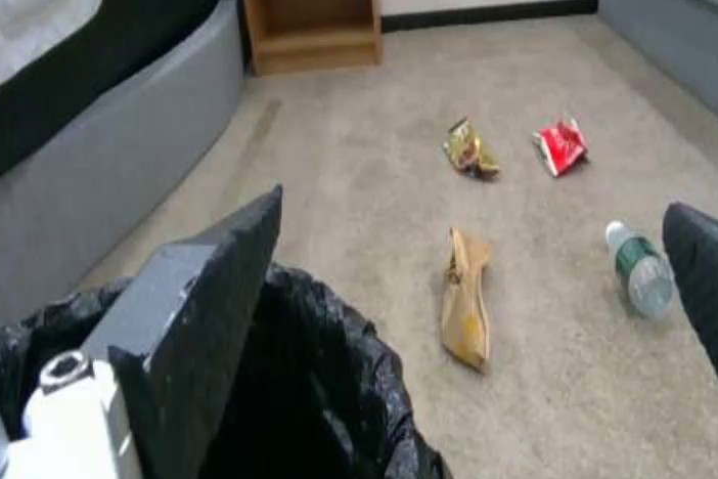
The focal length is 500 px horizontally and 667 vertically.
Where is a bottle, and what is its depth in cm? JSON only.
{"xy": [643, 271], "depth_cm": 65.4}
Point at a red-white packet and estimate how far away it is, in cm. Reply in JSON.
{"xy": [562, 143], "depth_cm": 102.4}
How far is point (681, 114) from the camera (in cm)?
118.6
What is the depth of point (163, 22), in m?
1.099
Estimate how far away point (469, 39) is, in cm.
174.2
